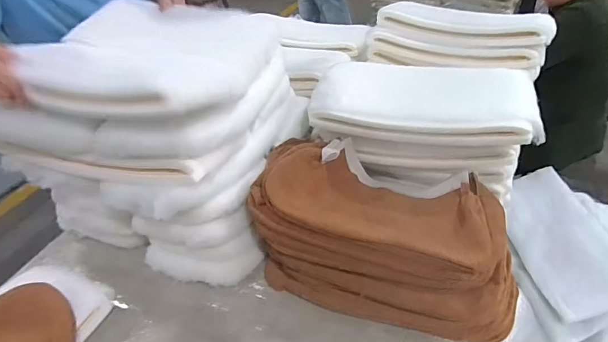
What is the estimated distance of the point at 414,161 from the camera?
0.918 metres

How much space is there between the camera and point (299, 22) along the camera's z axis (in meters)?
1.445

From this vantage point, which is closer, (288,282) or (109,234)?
(288,282)

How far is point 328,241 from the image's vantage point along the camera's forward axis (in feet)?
2.406

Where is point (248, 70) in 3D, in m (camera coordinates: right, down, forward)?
(-0.103, -0.194, 0.807)

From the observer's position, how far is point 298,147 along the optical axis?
2.809ft

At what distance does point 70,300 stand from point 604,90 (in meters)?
1.668

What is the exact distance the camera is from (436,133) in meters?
0.834

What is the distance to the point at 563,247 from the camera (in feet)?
3.910

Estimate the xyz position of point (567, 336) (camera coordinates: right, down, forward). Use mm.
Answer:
(704, 443, 1047)

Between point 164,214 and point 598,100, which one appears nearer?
point 164,214

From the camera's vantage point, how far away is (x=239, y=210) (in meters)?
0.838

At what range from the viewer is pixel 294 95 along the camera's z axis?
1.026 metres

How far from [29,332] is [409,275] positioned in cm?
66.0

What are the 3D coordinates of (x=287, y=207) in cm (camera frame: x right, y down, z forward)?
(-2.8, 6.8, 78.5)

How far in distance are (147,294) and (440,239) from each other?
0.606 metres

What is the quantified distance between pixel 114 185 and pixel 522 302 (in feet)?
3.587

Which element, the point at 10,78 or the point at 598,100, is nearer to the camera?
the point at 10,78

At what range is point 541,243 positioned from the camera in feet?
4.040

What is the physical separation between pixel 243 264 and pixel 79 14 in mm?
733

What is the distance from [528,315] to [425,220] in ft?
1.994

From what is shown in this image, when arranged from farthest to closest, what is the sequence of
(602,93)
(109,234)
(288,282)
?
(602,93) → (109,234) → (288,282)

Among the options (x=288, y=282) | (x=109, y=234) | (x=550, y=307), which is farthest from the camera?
(x=550, y=307)
